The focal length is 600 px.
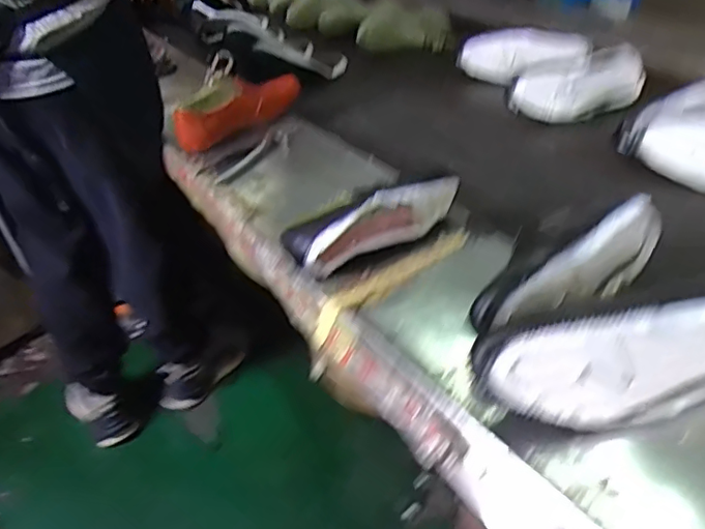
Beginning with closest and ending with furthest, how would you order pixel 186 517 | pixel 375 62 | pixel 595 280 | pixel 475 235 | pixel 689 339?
pixel 689 339
pixel 595 280
pixel 475 235
pixel 186 517
pixel 375 62

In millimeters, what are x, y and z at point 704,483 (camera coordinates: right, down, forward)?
(261, 163, 449)

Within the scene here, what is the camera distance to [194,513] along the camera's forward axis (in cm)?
128.7

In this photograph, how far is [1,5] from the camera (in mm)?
788

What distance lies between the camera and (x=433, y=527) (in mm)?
1159

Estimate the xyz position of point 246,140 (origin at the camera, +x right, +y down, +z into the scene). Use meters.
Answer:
(-0.182, -0.214, 1.027)

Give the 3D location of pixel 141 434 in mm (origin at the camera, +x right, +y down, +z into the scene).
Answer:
(-479, 385, 1354)

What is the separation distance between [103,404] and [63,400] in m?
0.099

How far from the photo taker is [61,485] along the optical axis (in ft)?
4.220

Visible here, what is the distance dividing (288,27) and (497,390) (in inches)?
52.76

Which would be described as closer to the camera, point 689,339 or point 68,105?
point 689,339

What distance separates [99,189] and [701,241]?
0.921 m

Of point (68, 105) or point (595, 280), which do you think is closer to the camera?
point (595, 280)

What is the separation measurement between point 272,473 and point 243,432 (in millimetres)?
122

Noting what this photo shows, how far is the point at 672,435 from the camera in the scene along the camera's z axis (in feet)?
1.584

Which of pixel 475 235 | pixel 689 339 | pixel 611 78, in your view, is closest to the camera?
pixel 689 339

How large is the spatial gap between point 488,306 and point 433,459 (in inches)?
5.59

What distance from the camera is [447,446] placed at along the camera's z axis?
0.521m

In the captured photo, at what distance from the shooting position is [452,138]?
1038mm

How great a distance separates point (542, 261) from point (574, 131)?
60.1 centimetres

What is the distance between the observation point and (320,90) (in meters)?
1.385

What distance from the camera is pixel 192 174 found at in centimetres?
91.6

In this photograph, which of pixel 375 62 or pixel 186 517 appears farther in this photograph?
pixel 375 62
